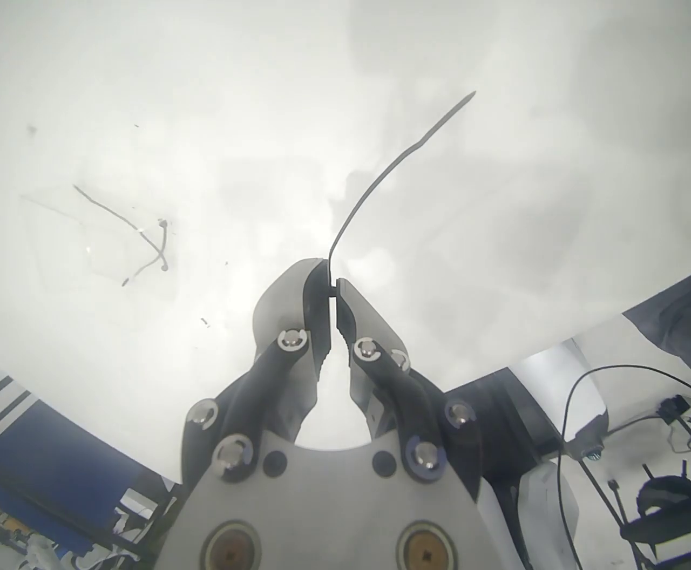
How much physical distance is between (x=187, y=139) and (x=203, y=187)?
0.104ft

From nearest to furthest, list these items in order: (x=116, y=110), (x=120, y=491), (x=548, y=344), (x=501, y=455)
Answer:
(x=116, y=110) → (x=548, y=344) → (x=501, y=455) → (x=120, y=491)

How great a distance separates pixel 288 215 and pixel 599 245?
0.213 metres

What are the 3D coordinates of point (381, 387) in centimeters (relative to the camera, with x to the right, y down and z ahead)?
(1.4, 3.1, 7.6)

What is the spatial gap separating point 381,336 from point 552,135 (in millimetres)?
153

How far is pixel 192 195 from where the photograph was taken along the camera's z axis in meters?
0.190

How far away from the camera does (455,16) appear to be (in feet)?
0.390

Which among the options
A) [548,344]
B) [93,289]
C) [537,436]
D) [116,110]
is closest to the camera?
[116,110]

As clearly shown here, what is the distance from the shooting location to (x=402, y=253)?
187mm

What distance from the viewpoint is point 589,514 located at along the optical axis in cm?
153.9

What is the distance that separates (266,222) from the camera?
0.192 meters

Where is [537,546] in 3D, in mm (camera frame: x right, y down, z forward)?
(266, 345, 299)

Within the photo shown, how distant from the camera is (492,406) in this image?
0.737 m

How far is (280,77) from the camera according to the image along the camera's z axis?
5.71 inches

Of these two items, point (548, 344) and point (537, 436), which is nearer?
point (548, 344)

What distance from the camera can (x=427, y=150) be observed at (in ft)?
0.500

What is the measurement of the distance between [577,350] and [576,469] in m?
1.357

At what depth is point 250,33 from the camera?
136 millimetres

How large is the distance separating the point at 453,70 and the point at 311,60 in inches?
3.04

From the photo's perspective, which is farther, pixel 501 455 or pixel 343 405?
pixel 501 455

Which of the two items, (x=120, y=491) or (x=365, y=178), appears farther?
(x=120, y=491)

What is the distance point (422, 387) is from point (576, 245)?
0.168m

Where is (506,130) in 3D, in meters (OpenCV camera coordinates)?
(0.096, -0.087, 0.140)
